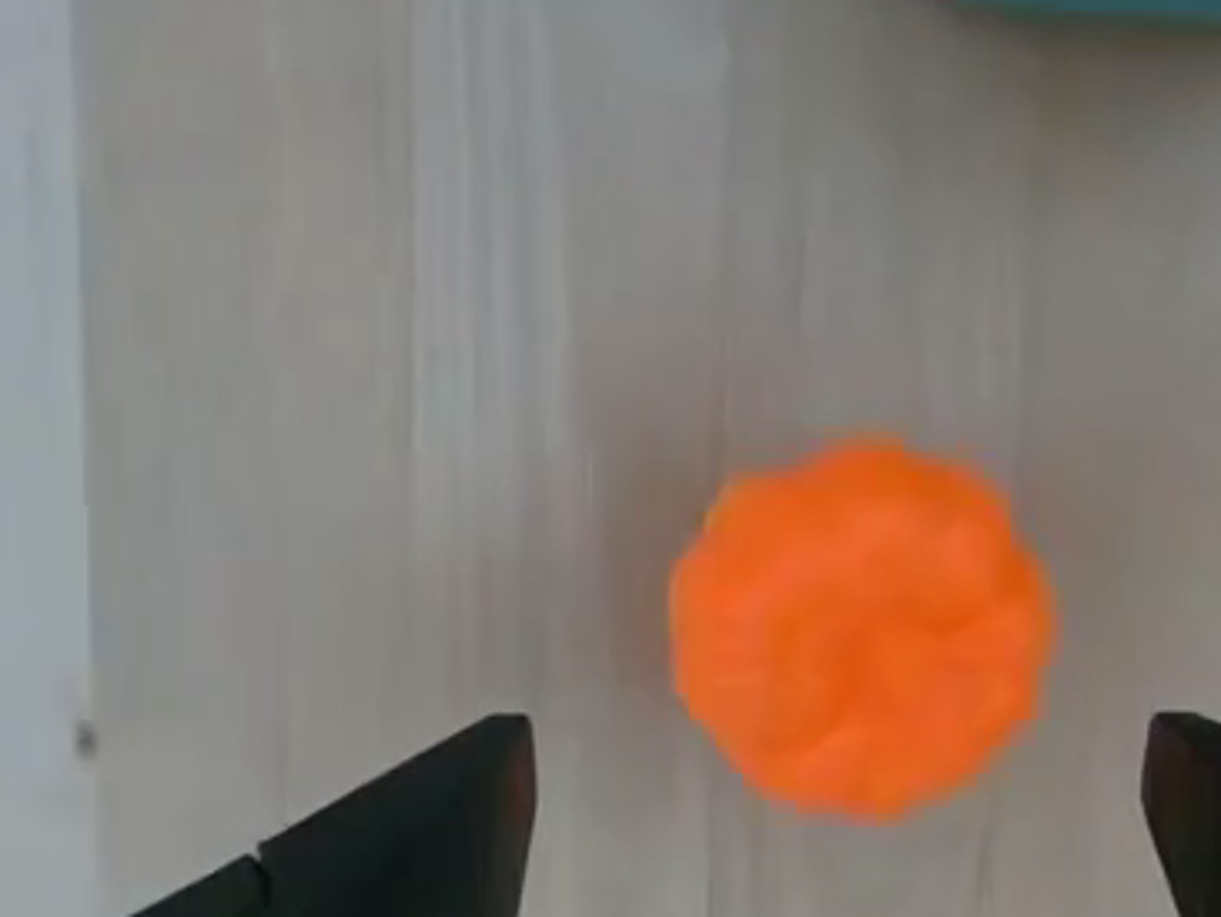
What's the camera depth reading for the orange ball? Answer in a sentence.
The photo places the orange ball at a depth of 5.3 inches.
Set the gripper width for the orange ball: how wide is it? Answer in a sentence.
The real-world width of the orange ball is close to 1.9 inches.
